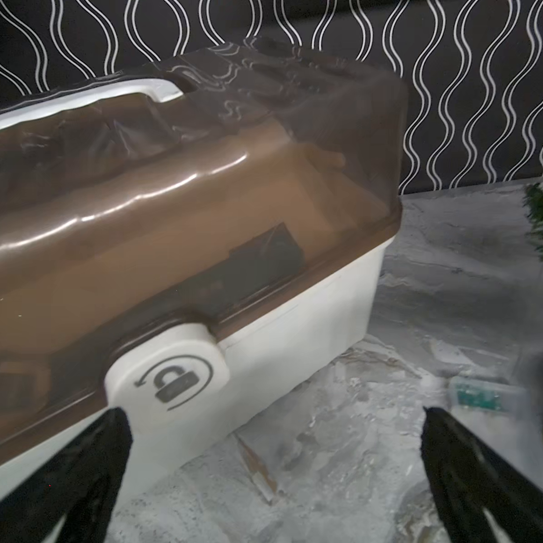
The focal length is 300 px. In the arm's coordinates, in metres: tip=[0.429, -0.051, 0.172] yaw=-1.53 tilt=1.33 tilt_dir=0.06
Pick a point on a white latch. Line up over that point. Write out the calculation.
White latch: pixel (170, 374)
Where the gripper would land: (301, 537)
Gap right in the picture ≈ -0.048 m
Gap up in the picture ≈ 0.029 m
Picture right, in the arm's axes = (cos(yaw), sin(yaw)) = (cos(-1.53), sin(-1.53)) = (0.041, -0.999)
Picture up, in the arm's axes = (-sin(yaw), cos(yaw)) = (0.999, 0.041)
Move = gap right * picture right + gap up * picture up = -0.048 * (0.041, -0.999) + 0.029 * (0.999, 0.041) = (0.027, 0.049) m
Goal = tip + move = (0.429, -0.051) + (0.027, 0.049) = (0.456, -0.002) m
Distance to move = sqrt(0.027^2 + 0.049^2) = 0.056 m
Lined up to begin with (within 0.02 m)? 0.056 >= 0.02, so no
